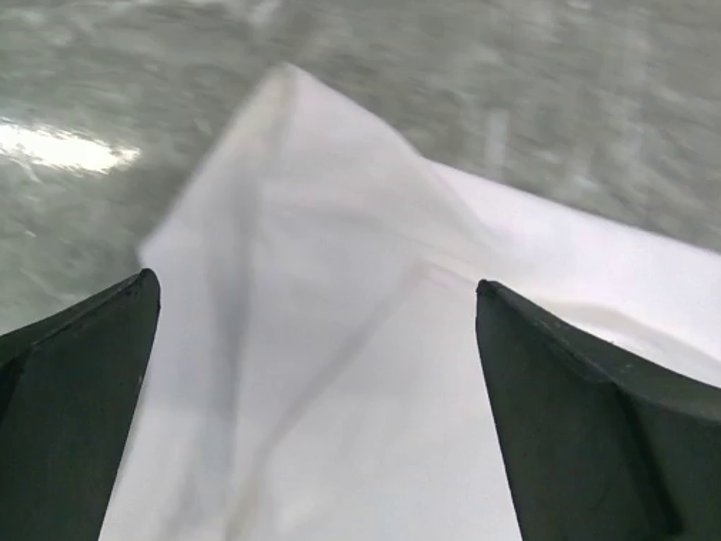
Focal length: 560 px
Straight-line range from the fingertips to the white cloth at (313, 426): 16.8 centimetres.
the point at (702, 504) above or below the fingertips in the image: Below.
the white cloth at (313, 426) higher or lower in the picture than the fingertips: Lower.
